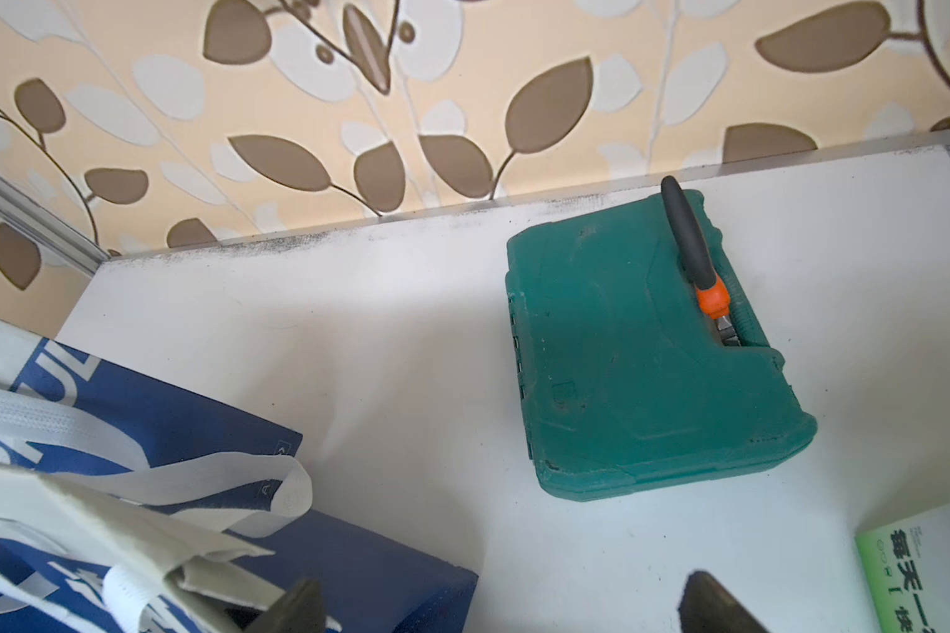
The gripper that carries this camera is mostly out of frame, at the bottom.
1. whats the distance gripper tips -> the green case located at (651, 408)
Approximately 0.233m
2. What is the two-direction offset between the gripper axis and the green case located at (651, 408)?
0.110m to the right; 0.071m down
